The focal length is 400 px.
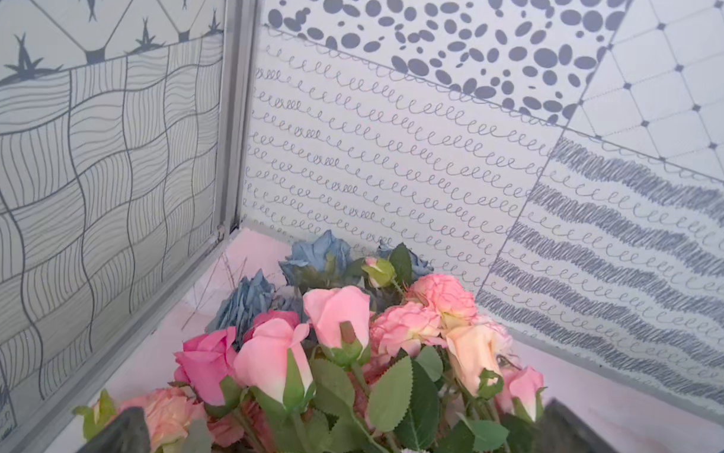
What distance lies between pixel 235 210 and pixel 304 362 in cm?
37.7

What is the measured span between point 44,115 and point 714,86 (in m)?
0.593

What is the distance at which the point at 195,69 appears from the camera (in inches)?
16.96

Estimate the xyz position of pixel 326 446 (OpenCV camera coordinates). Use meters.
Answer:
(-0.027, 0.146, 0.293)

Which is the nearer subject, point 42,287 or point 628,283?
point 42,287

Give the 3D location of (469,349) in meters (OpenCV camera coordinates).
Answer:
(0.090, 0.096, 0.350)

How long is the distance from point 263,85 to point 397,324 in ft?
1.127

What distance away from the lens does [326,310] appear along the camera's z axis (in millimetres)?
329

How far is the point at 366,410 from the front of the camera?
33.1 cm

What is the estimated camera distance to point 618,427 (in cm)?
49.5

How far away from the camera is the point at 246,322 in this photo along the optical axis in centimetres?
37.2

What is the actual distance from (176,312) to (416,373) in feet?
0.913

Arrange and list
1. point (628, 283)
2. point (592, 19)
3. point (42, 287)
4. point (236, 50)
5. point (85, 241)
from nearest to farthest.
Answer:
1. point (42, 287)
2. point (85, 241)
3. point (592, 19)
4. point (236, 50)
5. point (628, 283)

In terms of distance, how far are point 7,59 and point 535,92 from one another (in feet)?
1.532

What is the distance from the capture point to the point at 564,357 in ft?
1.914

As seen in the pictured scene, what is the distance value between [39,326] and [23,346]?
0.059 feet

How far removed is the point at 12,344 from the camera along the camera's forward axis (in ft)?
1.047

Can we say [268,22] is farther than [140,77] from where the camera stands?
Yes

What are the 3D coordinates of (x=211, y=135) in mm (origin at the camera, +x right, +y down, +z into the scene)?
(-203, -115, 518)

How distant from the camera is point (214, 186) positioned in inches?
22.66

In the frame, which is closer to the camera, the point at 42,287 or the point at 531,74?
the point at 42,287

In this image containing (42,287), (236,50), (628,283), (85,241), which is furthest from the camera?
(628,283)

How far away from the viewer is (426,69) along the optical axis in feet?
1.505
